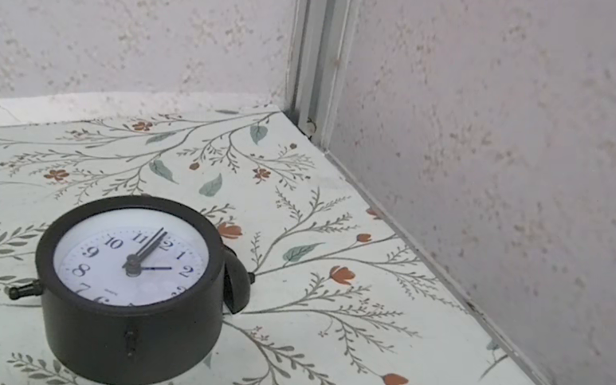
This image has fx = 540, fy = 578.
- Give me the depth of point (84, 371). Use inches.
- Around 8.6in.
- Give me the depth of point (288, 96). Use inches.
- Around 21.7in.
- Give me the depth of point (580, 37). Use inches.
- Around 12.6in.
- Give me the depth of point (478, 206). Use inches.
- Around 15.3in.
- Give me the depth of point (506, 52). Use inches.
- Around 14.2in.
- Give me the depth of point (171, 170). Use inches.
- Around 15.1in.
